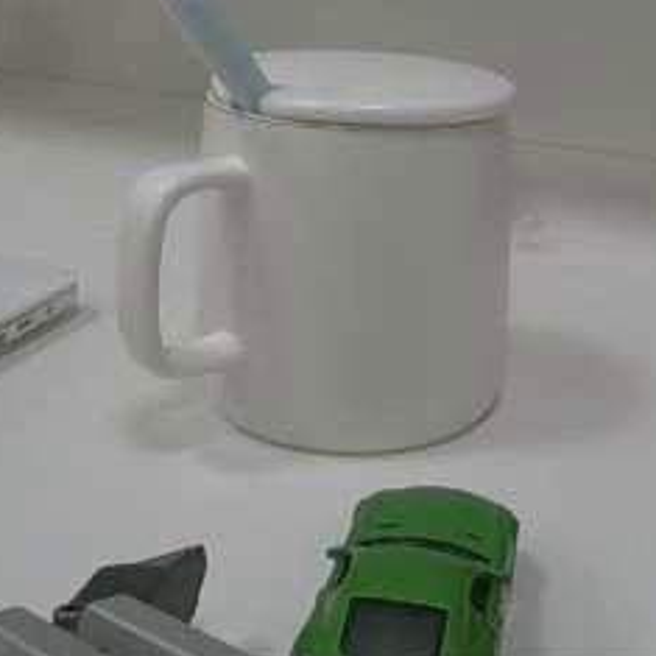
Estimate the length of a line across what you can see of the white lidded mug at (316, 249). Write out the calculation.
Physical size: about 10.4 cm
Edges: (120, 242), (505, 257)
Size in the image = sqrt((505 - 120)^2 + (257 - 242)^2) = 385 px
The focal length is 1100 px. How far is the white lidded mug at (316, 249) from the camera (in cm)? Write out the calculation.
Distance = focal length * physical size / size in the image = 1100 * 10.4 / 385 = 29.7 cm
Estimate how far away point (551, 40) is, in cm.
61.9
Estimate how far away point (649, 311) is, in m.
0.41
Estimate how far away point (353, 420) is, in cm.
29.2
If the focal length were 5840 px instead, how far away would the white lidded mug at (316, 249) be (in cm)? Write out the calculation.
Distance = focal length * physical size / size in the image = 5840 * 10.4 / 385 = 157.8 cm
